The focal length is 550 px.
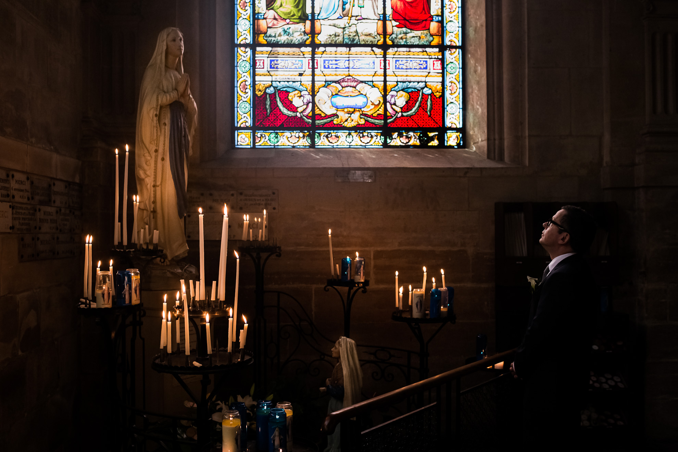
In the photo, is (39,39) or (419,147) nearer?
(39,39)

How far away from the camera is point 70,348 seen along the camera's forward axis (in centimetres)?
437

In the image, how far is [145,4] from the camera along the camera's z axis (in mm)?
5043

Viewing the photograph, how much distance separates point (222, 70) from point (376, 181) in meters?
1.94

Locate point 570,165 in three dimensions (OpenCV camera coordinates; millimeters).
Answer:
(2208, -579, 5281)

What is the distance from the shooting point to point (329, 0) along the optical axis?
5.86 meters

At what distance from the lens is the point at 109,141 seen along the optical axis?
16.0 feet

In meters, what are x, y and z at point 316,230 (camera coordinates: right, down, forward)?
(-0.21, 0.04, 5.18)

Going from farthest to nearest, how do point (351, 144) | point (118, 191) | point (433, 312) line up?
point (351, 144), point (118, 191), point (433, 312)

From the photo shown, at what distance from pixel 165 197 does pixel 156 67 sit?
3.28ft

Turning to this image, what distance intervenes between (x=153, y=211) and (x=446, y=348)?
2.89 metres

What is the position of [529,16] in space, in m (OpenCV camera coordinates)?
(1.82, -2.00, 5.30)

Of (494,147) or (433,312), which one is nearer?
(433,312)

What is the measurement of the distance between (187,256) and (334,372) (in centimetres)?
204

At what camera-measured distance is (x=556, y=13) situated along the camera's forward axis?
209 inches

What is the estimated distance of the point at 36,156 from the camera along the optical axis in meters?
3.71

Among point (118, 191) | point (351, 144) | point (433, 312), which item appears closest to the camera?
point (433, 312)

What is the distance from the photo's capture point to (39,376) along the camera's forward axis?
3.81m

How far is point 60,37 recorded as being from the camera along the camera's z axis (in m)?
4.19

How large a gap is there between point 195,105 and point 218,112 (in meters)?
1.04

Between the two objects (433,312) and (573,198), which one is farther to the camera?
(573,198)

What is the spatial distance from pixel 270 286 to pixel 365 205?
1.17 meters

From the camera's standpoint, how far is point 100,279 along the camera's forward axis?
290cm
